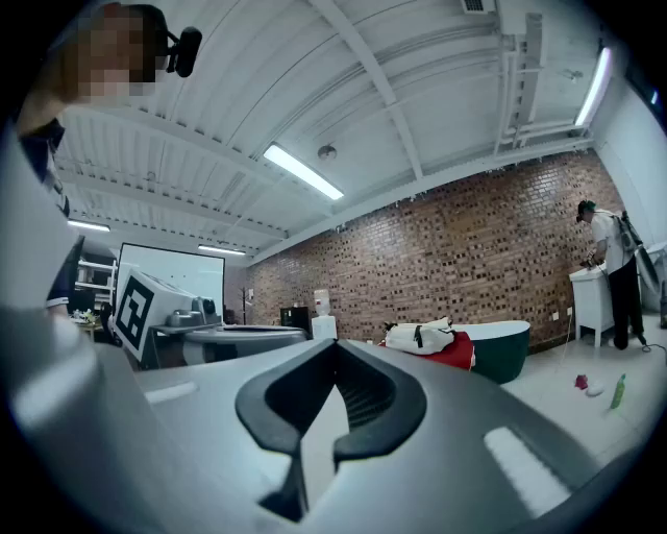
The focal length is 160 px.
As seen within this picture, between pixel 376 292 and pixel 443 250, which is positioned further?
pixel 376 292

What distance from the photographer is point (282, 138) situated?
146.1cm

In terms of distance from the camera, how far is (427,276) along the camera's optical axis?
187.0 cm

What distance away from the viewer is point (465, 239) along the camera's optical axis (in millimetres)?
1636

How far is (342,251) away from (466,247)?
1866mm

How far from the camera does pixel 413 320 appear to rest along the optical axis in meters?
1.90

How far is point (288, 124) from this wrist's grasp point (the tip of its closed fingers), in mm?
1992

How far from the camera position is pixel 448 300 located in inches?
66.06

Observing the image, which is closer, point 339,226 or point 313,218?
point 339,226

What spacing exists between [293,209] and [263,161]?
1.24 meters

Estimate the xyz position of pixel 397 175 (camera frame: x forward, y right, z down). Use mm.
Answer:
(2275, 966, -1401)

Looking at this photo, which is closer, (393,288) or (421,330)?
(421,330)

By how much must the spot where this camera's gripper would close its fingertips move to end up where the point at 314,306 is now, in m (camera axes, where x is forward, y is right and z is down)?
(2.820, -0.452, 0.797)

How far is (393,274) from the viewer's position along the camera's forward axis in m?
2.15

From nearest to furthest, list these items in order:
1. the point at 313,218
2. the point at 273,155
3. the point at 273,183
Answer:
the point at 273,155 → the point at 273,183 → the point at 313,218

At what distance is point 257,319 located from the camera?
4162mm

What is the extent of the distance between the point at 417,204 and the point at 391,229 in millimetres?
529

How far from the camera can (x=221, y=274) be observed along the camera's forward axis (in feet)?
5.21

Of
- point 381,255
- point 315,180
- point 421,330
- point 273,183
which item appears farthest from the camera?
point 381,255

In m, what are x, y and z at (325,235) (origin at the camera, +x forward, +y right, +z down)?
(2.988, -0.240, -0.516)

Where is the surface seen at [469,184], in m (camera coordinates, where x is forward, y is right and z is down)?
(1.623, 1.779, -1.054)

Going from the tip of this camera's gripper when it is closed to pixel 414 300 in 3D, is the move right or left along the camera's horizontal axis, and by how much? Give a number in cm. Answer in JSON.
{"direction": "right", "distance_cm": 101.9}

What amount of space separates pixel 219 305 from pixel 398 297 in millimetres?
2259

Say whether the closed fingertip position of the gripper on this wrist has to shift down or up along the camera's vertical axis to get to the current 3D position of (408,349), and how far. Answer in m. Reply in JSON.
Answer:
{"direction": "down", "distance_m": 0.414}

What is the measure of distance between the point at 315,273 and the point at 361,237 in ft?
3.75

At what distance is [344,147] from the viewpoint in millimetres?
1711

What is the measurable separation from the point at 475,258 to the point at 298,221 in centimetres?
330.0
